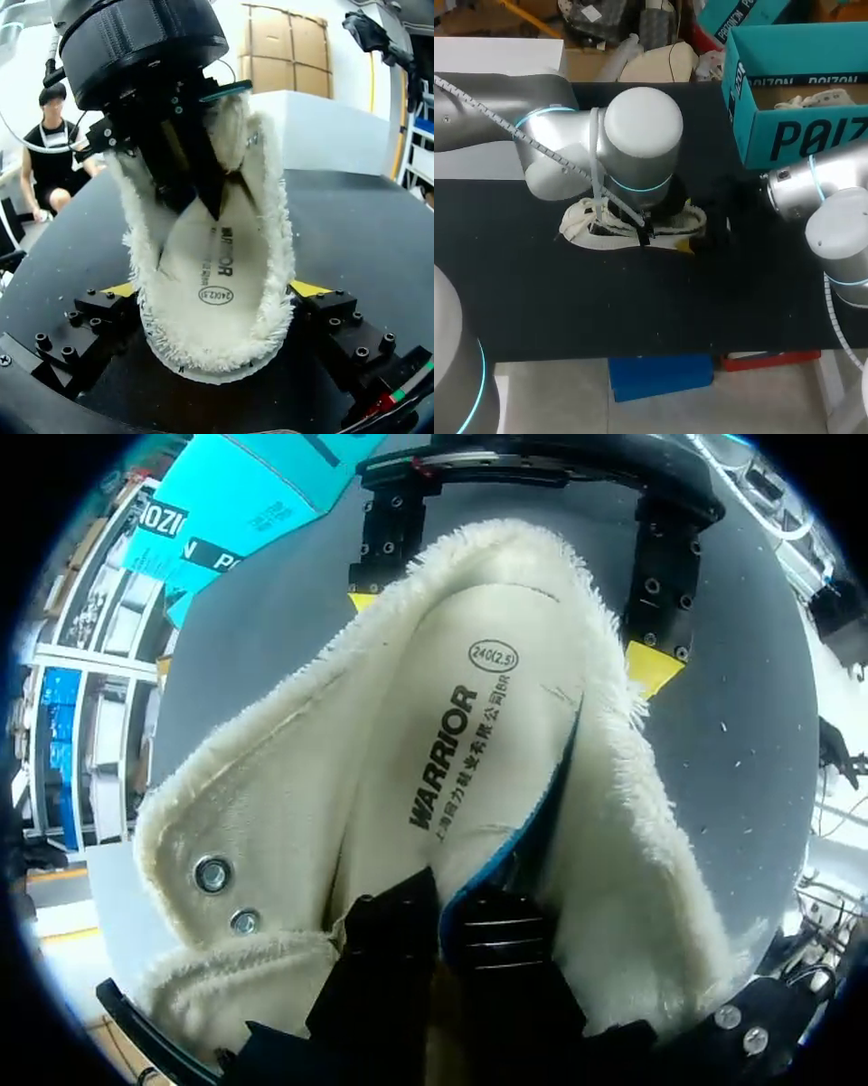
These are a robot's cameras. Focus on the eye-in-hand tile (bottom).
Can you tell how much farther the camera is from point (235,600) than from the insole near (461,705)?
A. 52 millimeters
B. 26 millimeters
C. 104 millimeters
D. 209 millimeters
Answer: C. 104 millimeters
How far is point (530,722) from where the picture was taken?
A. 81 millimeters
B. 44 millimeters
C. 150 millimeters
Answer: A. 81 millimeters
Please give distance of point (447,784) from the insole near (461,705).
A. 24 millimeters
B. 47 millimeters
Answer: A. 24 millimeters
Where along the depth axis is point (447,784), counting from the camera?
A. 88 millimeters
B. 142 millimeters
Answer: A. 88 millimeters
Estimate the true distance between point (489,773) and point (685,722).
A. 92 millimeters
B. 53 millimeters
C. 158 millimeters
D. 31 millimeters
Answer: A. 92 millimeters
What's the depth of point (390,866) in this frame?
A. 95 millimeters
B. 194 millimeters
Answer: A. 95 millimeters
